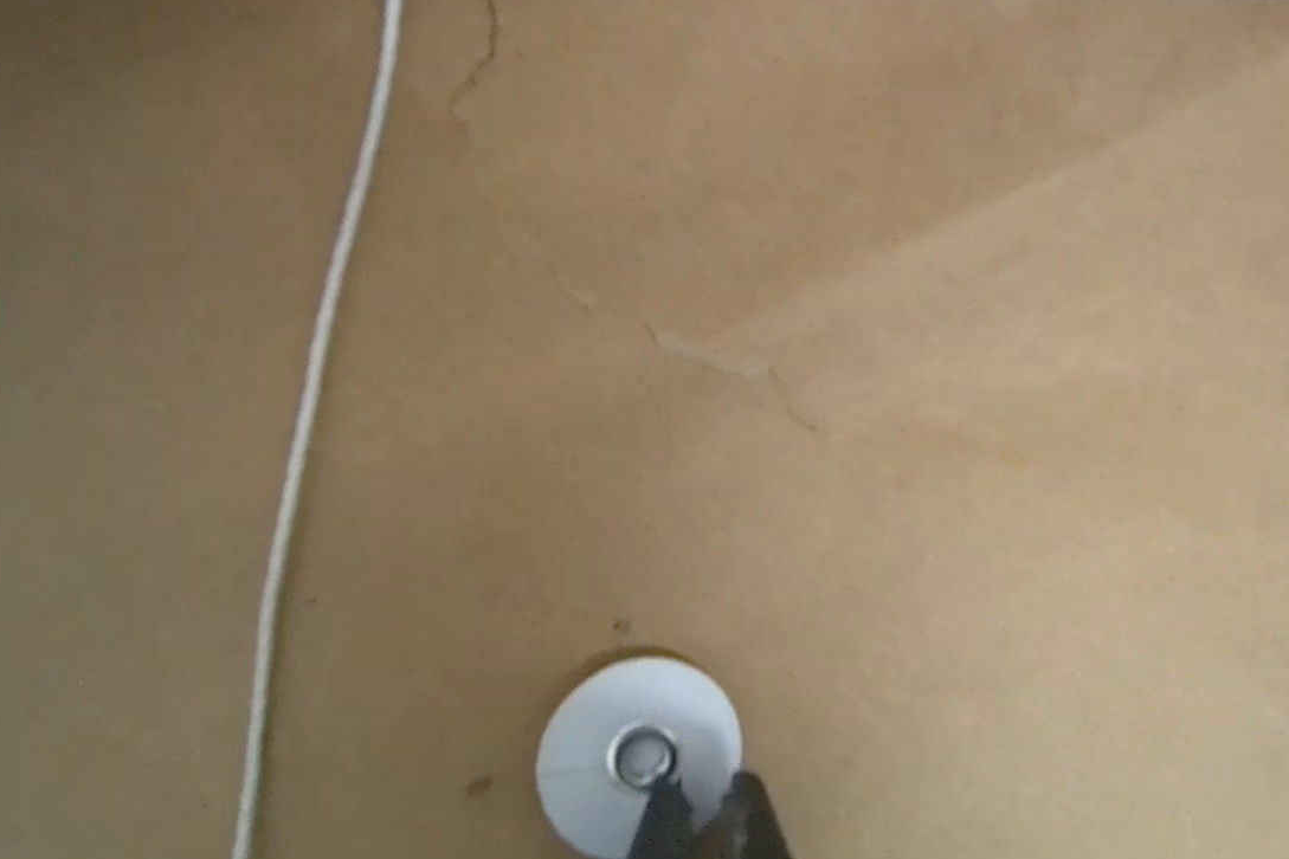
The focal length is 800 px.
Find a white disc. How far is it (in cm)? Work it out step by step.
Pixel: (595, 776)
Edge pixels: (541, 801), (732, 706)
Size in the image = √((732 − 541)² + (801 − 706)²) = 213 px
Actual size ≈ 2.5 cm
Distance = focal length × actual size / size in the image = 800 × 2.5 / 213 = 9.4 cm
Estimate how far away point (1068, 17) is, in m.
0.096
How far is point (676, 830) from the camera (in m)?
0.085
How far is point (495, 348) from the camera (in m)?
0.090
